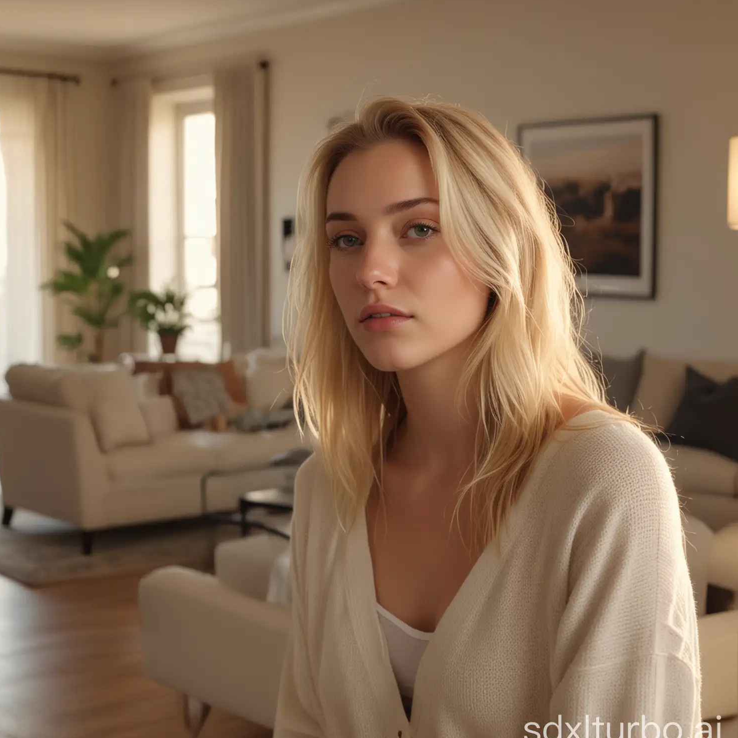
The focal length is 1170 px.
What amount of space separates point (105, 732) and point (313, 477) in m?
2.34

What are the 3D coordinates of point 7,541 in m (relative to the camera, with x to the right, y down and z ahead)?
(-1.85, 0.88, 5.98)

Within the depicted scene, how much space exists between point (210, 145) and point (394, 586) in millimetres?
8732

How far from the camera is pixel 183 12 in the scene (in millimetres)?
8565

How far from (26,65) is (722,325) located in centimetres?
667

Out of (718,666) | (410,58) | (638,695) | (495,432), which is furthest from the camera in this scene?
(410,58)

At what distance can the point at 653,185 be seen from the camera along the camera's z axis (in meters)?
6.21

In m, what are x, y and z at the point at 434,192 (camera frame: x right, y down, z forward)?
(0.07, -0.19, 1.27)

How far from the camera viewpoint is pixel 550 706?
1.19m

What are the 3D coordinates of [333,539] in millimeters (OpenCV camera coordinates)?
(-43, 209, 1441)

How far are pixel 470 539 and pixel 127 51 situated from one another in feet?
31.3

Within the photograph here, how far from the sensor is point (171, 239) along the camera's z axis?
399 inches

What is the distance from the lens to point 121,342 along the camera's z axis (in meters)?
10.4

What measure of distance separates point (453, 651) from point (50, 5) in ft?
26.5

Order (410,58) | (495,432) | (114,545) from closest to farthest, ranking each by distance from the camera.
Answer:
(495,432) → (114,545) → (410,58)

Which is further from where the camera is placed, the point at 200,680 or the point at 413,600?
the point at 200,680

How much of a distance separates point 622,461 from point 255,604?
179cm

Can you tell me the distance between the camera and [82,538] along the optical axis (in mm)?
5954

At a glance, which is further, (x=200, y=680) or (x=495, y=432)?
(x=200, y=680)

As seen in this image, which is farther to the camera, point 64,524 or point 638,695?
point 64,524

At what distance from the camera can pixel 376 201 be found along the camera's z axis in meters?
1.29

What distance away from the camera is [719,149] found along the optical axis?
589 centimetres

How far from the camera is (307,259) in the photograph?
1.46 meters
